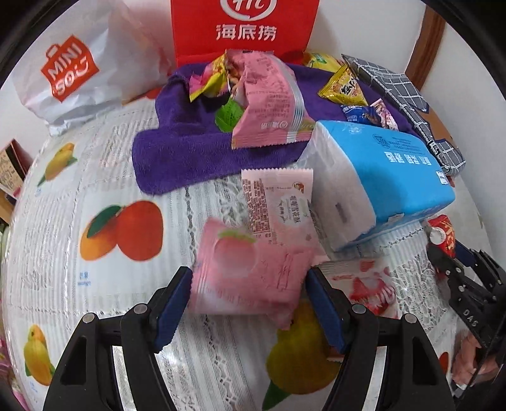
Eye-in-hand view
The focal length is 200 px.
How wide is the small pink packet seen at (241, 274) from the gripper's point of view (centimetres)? 4.4 centimetres
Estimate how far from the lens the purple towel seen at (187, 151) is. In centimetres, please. 12.9 centimetres
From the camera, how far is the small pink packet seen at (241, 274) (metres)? 0.100 metres
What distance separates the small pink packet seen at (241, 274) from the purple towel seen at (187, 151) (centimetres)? 9.2 centimetres
